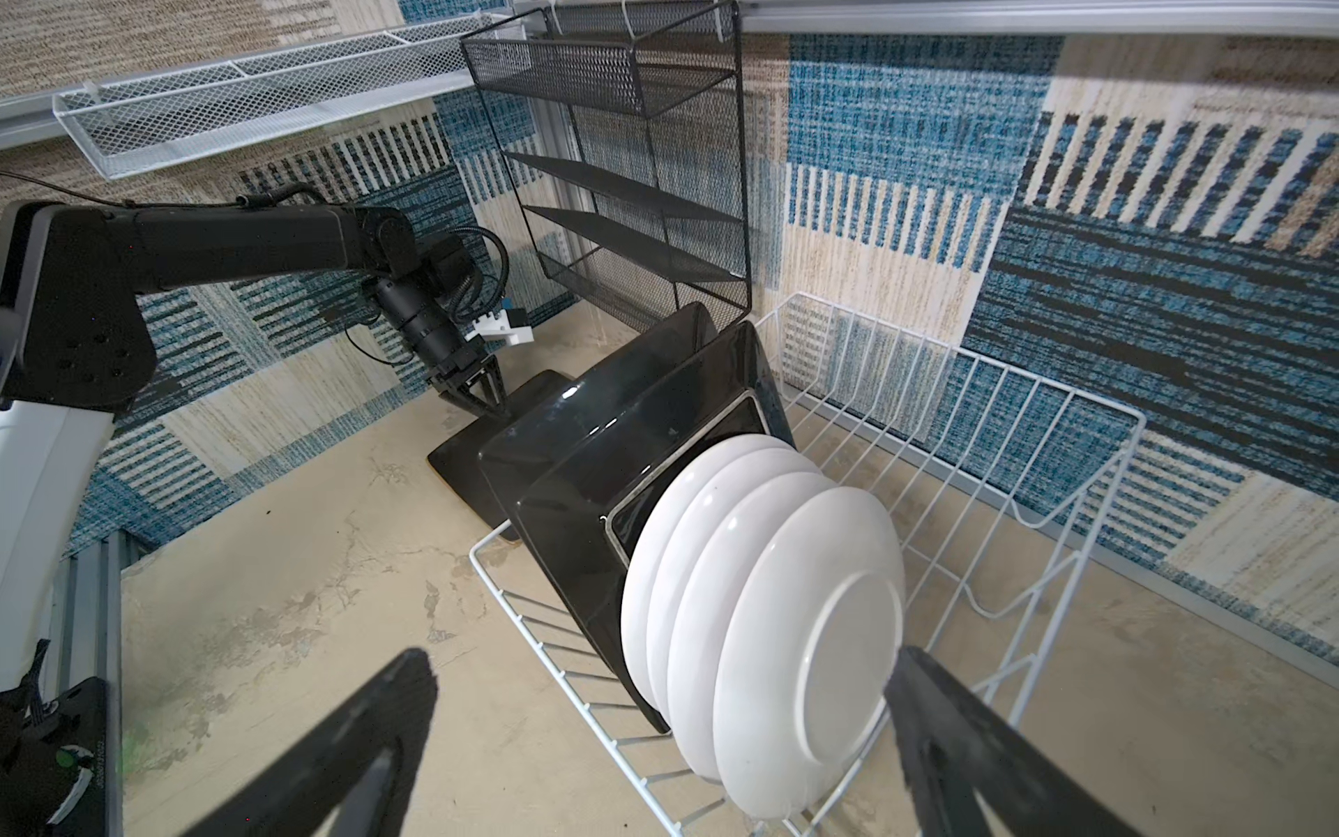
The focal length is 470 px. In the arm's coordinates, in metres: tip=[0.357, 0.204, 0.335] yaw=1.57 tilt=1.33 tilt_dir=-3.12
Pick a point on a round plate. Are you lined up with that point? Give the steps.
Round plate: pixel (727, 559)
Going straight down, the gripper lands: below the picture
Gap right in the picture ≈ 0.026 m
Gap up in the picture ≈ 0.113 m
Picture right, in the arm's axes = (cos(yaw), sin(yaw)) = (cos(1.57), sin(1.57)) = (0.001, 1.000)
Picture up, in the arm's axes = (-sin(yaw), cos(yaw)) = (-1.000, 0.001)
Move = gap right * picture right + gap up * picture up = 0.026 * (0.001, 1.000) + 0.113 * (-1.000, 0.001) = (-0.113, 0.026) m
New position = tip + move = (0.357, 0.204) + (-0.113, 0.026) = (0.244, 0.230) m
Length of the move = sqrt((-0.113)^2 + 0.026^2) = 0.116 m
Lined up (within 0.02 m)? 0.116 >= 0.02, so no
